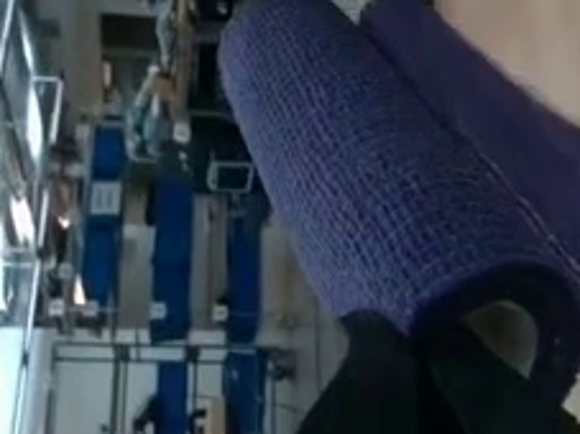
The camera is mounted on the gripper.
1. What's the depth of point 80,65 in this frame, in meters? Roughly is fine.
5.5
2. Any idea how far point 100,330 is from the navy strip at pixel 404,192, in meters? Roughly is fine.
5.4
3. How far is it from point 98,16 over to point 14,8, in meters? Roughly is fine.
0.6
